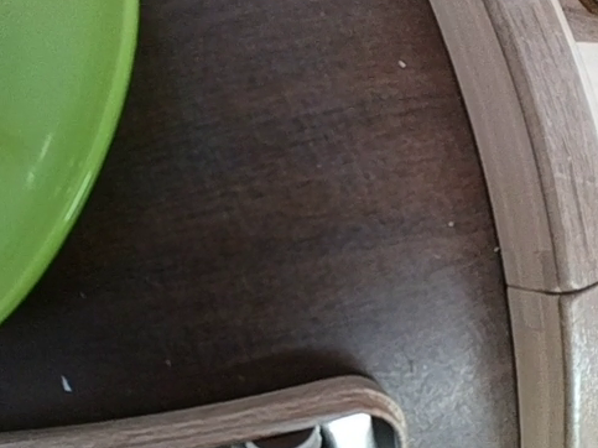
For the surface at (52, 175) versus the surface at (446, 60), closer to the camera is the surface at (52, 175).
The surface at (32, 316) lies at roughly 8.8 centimetres from the camera.
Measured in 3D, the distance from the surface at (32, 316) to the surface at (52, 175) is 3.7 centimetres.
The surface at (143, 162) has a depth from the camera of 9.3 centimetres.
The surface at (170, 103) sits 9.5 centimetres from the camera.
